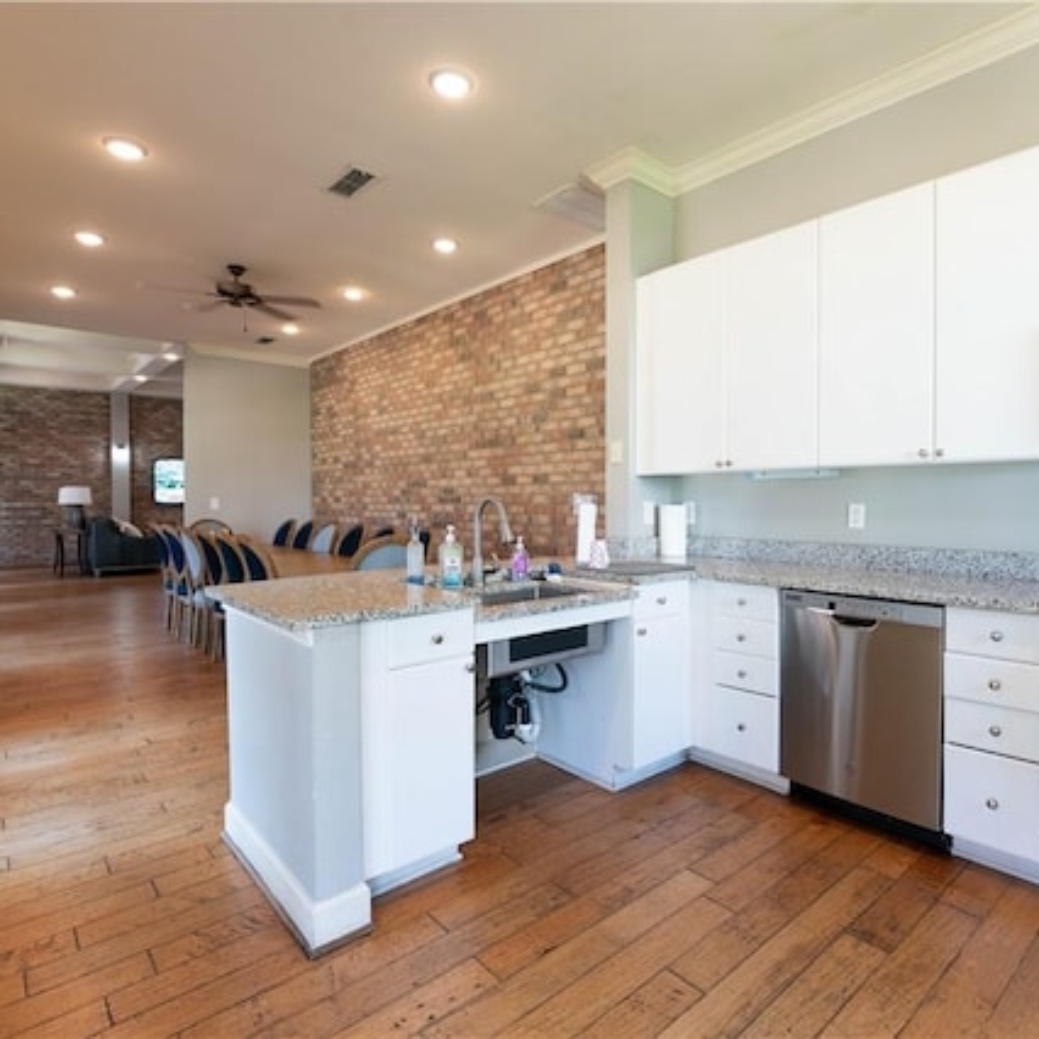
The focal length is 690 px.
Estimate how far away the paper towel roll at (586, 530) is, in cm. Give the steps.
Edge pixels: (588, 496), (584, 564)
Physical size ≈ 31.9 cm
Apparent size = √((588 - 584)² + (564 - 496)²) = 68 px
Distance = focal length · physical size / apparent size = 690 · 31.9 / 68 = 323.7 cm
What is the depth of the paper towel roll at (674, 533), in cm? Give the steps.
Edge pixels: (672, 504), (672, 562)
Physical size ≈ 29.0 cm
Apparent size = 562 - 504 = 58 px
Distance = focal length · physical size / apparent size = 690 · 29.0 / 58 = 345.0 cm
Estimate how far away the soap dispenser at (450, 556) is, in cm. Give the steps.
Edge pixels: (451, 524), (450, 588)
Physical size ≈ 22.7 cm
Apparent size = √((451 - 450)² + (588 - 524)²) = 64 px
Distance = focal length · physical size / apparent size = 690 · 22.7 / 64 = 244.7 cm
